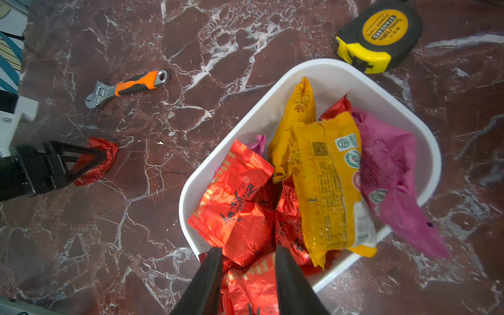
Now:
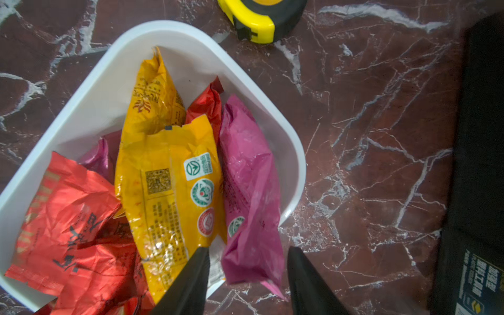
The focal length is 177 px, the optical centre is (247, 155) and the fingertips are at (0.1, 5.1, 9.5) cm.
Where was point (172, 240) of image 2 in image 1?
[333, 188]
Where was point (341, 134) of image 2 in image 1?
[466, 147]
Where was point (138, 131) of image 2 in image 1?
[300, 121]
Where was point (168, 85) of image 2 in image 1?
[312, 99]
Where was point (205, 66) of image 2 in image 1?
[335, 89]
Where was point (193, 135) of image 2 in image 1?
[338, 124]
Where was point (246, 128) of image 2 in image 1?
[379, 122]
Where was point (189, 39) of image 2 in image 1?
[333, 67]
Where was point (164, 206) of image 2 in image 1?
[326, 164]
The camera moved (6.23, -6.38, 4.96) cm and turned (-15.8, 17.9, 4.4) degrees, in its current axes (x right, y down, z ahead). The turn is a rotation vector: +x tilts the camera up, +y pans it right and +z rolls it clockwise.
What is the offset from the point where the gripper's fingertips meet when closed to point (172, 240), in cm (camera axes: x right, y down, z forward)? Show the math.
Match in image 1: (333, 188)
Lens distortion: small
Without the rotation = (333, 188) rotated by (15.8, -17.9, -4.4) degrees = (272, 134)
Parallax in y = 134 − 240 = -106 px
Pixels from centre = 134 − 155 = -21 px
Depth = (focal length × move down − pixels from centre × move ahead) / parallax = (177 × (-6.38) − (-21) × 4.96) / (-106) = (-1129.26 − (-104.16)) / (-106) = -1025.1 / (-106) = 9.7 cm
Right of the camera ≈ -4.1 cm
Down from the camera ≈ 4.4 cm
Offset = (right, down, depth) − fingertips = (-4.1, 4.4, 9.7) − (0.1, 5.1, 9.5) = (-4.2, -0.7, 0.2) cm
If I closed now, would that point be between the fingertips? maybe
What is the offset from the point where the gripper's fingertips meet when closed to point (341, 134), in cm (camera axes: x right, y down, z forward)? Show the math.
Match in image 1: (466, 147)
Lens distortion: small
Without the rotation = (466, 147) rotated by (15.8, -17.9, -4.4) degrees = (367, 93)
Parallax in y = 93 − 134 = -41 px
Pixels from centre = 93 − 155 = -62 px
Depth = (focal length × move down − pixels from centre × move ahead) / parallax = (177 × (-6.38) − (-62) × 4.96) / (-41) = (-1129.26 − (-307.52)) / (-41) = -821.74 / (-41) = 20.0 cm
Right of the camera ≈ 10.6 cm
Down from the camera ≈ -2.2 cm
Offset = (right, down, depth) − fingertips = (10.6, -2.2, 20.0) − (0.1, 5.1, 9.5) = (10.5, -7.3, 10.5) cm
If I closed now, would that point be between the fingertips? no
